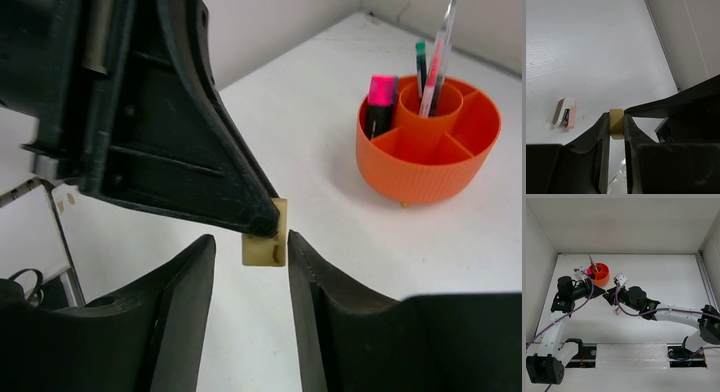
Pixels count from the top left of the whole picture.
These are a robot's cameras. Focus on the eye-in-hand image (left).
Question: Give me the fingertip distance to the pink-capped marker at <380, 91>.
A. 169 millimeters B. 298 millimeters C. 525 millimeters
Answer: B

Question: In this wrist-cam shot, is the orange tub at <416, 179> right of the fingers?
A. Yes B. No
Answer: A

Question: If I wanted my jaws lined up with the tan eraser at <263, 252>, how far would I slide sideways?
Answer: 6 millimeters to the right

Question: What forward advance puts the fingertips level with the orange tub at <416, 179>?
A. 649 millimeters B. 151 millimeters C. 313 millimeters
Answer: B

